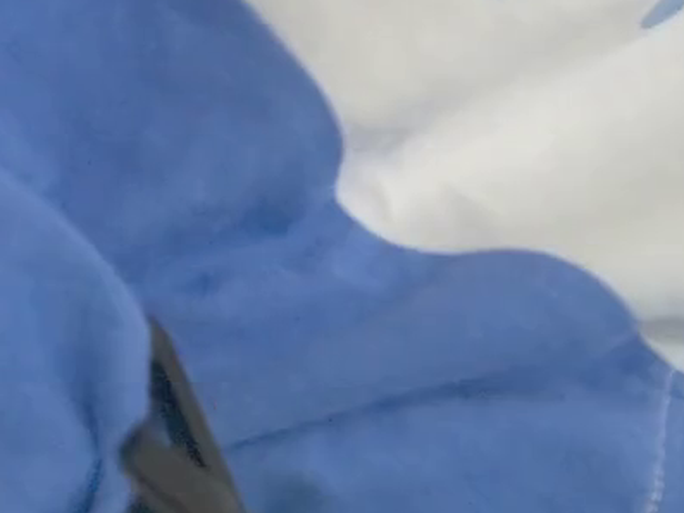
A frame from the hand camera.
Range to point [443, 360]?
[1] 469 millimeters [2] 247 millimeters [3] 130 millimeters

3

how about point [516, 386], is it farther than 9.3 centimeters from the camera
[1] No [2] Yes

2

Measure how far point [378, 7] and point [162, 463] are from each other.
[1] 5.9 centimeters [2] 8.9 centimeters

2

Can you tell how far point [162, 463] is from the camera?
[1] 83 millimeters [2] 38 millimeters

1

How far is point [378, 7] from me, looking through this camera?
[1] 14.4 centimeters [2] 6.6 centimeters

1

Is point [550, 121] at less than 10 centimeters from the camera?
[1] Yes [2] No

2

